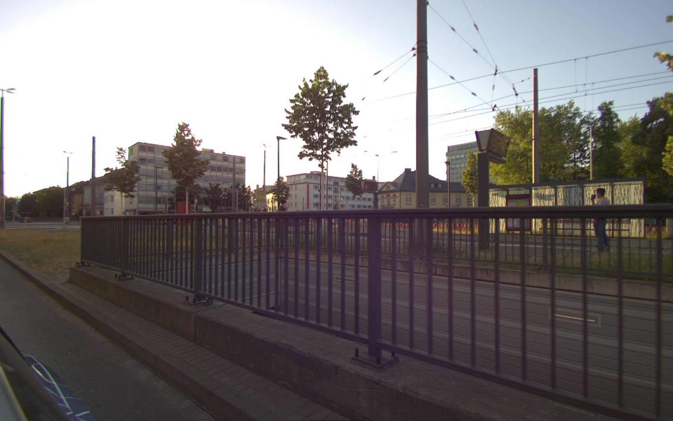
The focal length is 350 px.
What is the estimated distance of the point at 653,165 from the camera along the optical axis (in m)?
47.2

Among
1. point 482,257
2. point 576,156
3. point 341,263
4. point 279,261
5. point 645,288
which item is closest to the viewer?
point 645,288

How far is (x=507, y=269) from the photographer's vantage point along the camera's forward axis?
665cm

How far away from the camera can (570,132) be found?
61.3 metres

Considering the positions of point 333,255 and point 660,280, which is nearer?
point 660,280

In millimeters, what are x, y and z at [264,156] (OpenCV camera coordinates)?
(-12055, -9138, 62842)

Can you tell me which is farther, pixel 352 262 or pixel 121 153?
pixel 121 153

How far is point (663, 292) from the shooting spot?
16.8ft

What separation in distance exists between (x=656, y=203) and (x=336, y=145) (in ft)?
34.8

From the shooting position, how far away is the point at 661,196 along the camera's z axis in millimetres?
1370

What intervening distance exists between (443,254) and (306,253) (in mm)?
3787

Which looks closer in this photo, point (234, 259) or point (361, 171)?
point (234, 259)

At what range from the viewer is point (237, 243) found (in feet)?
48.9

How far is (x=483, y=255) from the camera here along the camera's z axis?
8.64m

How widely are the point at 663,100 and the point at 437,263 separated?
18.3 feet

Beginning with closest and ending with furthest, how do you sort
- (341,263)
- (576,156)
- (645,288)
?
(645,288)
(341,263)
(576,156)

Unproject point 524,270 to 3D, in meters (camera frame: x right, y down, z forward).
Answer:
(3.58, 1.10, 6.48)

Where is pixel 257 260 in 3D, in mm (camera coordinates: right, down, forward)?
(-2174, 1465, 10259)

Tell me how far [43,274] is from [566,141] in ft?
231

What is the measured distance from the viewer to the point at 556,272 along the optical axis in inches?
241

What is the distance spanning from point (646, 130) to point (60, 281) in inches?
2661

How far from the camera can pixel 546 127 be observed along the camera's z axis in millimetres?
53833

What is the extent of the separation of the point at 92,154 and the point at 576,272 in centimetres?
3631
